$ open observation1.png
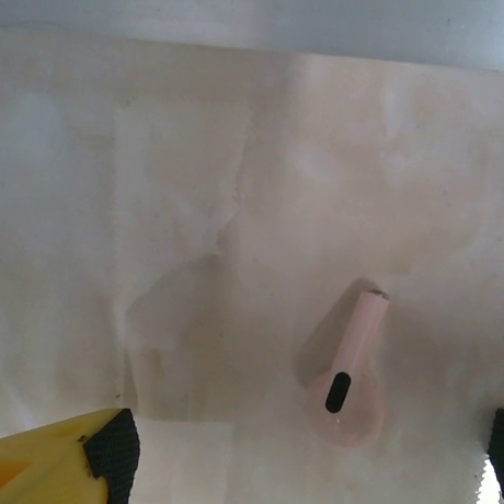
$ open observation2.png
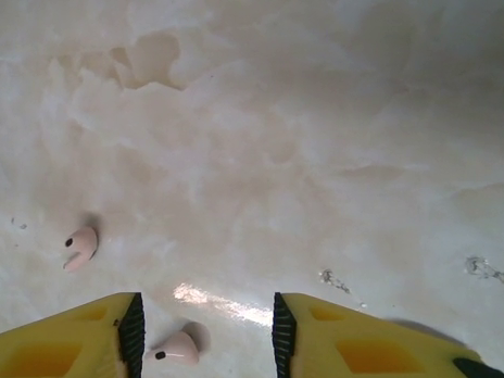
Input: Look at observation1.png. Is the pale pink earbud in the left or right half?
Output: Right.
